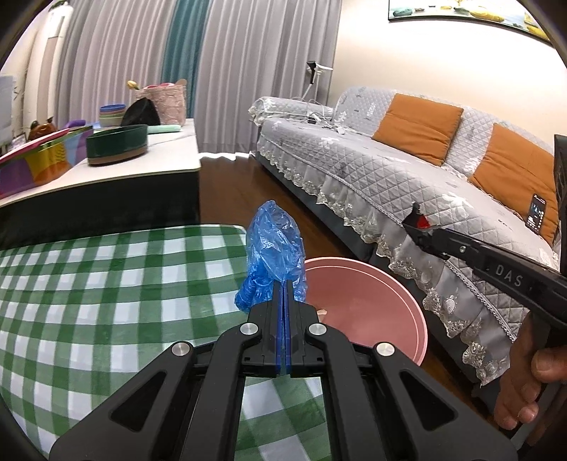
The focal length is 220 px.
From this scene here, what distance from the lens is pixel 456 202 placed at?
40.4 cm

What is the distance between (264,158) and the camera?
155.8 cm

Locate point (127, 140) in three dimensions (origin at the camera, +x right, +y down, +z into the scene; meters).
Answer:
(-0.286, -0.166, 0.299)

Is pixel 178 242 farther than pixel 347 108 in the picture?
No

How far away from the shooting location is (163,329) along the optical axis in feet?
0.59

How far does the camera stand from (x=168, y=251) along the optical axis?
0.926ft

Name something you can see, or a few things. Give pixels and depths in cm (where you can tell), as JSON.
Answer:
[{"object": "phone", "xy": [536, 212]}, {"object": "crumpled blue plastic bag", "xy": [273, 255], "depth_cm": 13.5}, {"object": "pink bin", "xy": [389, 319], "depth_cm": 34.4}, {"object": "green checked table", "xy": [106, 283], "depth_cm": 20.6}]

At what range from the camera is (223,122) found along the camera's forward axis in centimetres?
182.3

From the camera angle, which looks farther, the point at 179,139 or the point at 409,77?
the point at 409,77

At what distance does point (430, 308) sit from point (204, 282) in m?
0.54

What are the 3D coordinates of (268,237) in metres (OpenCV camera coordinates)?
(-0.011, 0.004, 0.146)

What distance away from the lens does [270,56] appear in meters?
1.62

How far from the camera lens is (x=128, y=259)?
0.25 m

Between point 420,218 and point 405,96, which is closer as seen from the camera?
point 420,218

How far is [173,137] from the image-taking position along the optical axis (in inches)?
20.97

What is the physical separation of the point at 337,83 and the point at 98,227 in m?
2.38

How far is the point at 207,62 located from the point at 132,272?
2.04 m

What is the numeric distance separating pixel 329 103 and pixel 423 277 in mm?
2166
